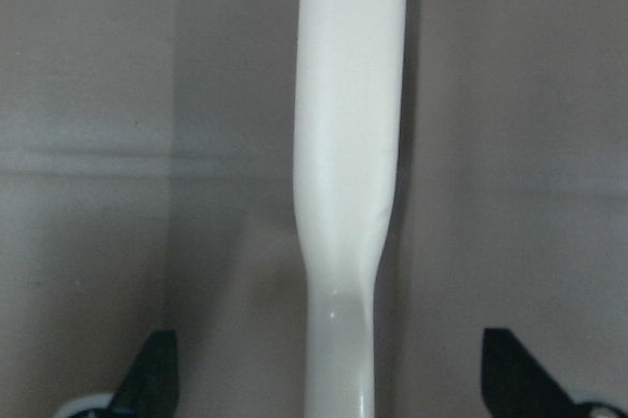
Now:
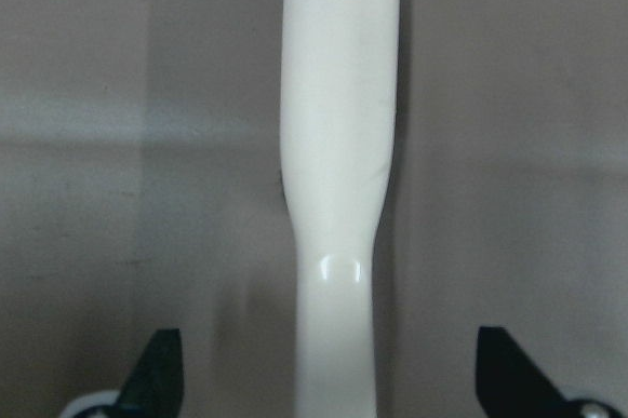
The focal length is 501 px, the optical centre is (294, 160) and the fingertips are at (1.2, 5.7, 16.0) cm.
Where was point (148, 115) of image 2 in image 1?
[175, 147]
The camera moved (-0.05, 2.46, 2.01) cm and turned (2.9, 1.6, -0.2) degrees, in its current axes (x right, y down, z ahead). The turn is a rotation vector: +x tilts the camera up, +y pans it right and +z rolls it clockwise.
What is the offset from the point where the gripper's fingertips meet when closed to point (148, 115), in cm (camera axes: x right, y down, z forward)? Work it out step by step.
Same point in image 1: (175, 147)
Lens distortion: small
Without the rotation = (175, 147) rotated by (-2.9, -1.6, 0.2) degrees = (160, 172)
Disparity in y = 172 - 115 = 57 px
Pixels from centre = 172 - 160 = 12 px
Depth = (focal length · move down - pixels from centre · move ahead) / disparity = (501 · 2.46 - 12 · 2.01) / 57 = (1232.46 - 24.12) / 57 = 1208.34 / 57 = 21.2 cm
Right of the camera = (x - centre x) · depth / focal length = (148 - 294) · 21.2 / 501 = -6.2 cm
Down from the camera = (y - centre y) · depth / focal length = (115 - 160) · 21.2 / 501 = -1.9 cm
From the fingertips = (right, down, depth) - fingertips = (-6.2, -1.9, 21.2) - (1.2, 5.7, 16.0) = (-7.4, -7.6, 5.2) cm
If I closed now, would that point be between the fingertips? no
